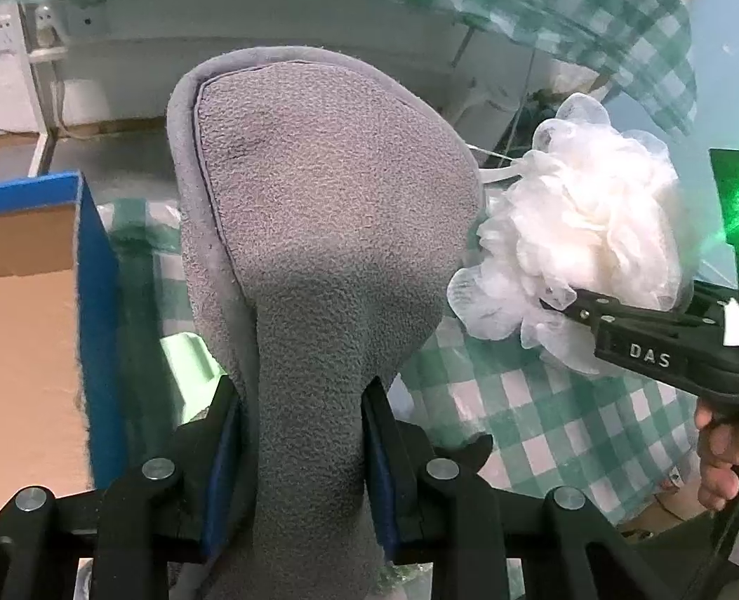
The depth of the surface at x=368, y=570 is 106 millimetres.
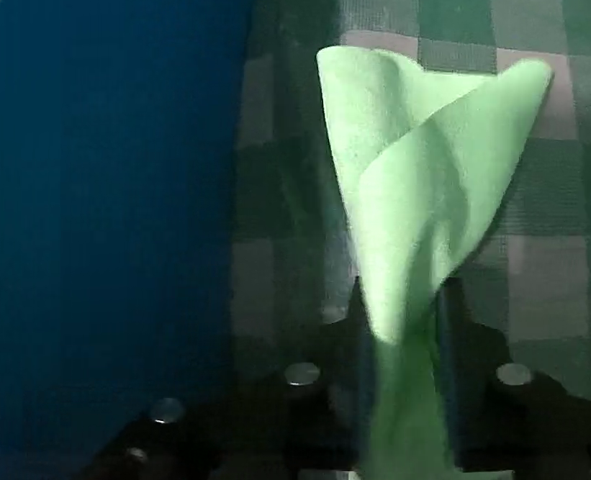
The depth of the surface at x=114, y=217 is 99 millimetres.
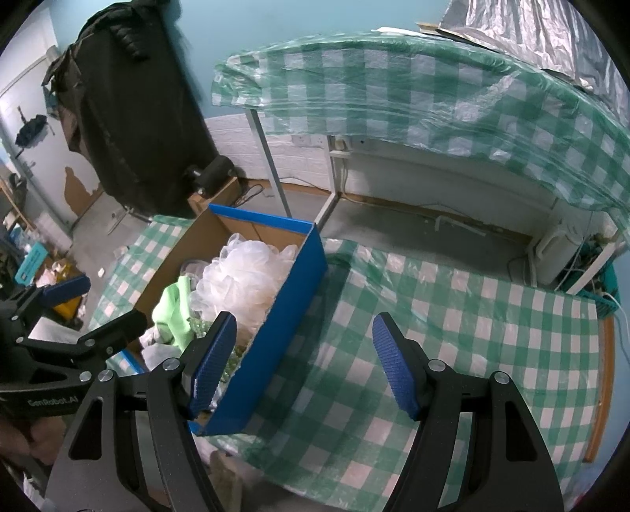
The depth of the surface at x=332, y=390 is 287 millimetres.
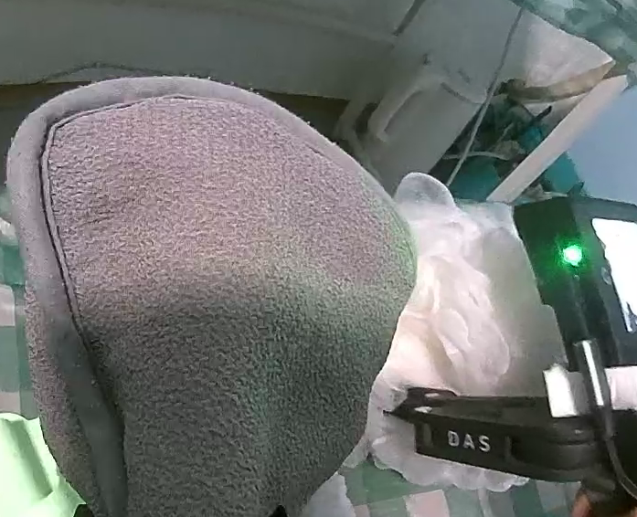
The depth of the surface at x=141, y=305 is 93 millimetres.
